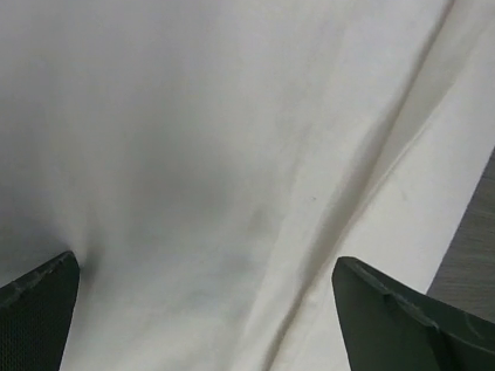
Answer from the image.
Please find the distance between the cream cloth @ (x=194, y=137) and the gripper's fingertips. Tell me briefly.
About 45 millimetres from the cream cloth @ (x=194, y=137).
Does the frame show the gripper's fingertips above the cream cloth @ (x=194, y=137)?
No.
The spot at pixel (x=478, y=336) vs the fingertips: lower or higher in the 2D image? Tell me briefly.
The spot at pixel (x=478, y=336) is lower in the 2D image.
